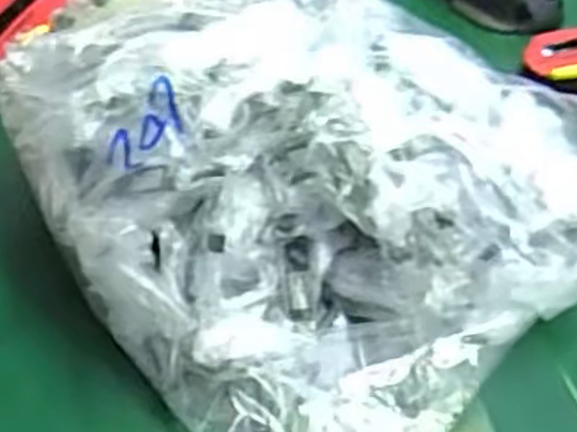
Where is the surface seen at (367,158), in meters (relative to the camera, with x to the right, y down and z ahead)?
(0.038, -0.027, 0.437)

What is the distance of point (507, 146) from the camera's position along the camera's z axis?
0.467 m

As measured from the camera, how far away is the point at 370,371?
1.446 feet

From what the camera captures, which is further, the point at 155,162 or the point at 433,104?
the point at 433,104

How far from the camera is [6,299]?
465mm

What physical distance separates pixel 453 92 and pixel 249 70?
107 millimetres

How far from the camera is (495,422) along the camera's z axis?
0.439 metres

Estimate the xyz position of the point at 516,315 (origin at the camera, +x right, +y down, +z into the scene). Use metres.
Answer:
(0.112, 0.049, 0.449)

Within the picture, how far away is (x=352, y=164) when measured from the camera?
1.435 ft

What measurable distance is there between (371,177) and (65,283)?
6.78 inches

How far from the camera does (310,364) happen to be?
43.5cm

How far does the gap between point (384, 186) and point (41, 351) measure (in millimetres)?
191

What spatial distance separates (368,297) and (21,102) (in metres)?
0.206

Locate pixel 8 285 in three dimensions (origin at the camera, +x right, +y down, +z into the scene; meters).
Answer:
(-0.147, 0.036, 0.470)

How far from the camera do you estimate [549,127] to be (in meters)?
0.477

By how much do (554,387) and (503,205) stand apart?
93mm

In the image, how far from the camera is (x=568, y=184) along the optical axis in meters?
0.469

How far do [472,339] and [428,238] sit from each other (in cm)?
5.4

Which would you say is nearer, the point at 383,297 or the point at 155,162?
the point at 155,162

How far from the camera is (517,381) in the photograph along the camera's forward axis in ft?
1.473
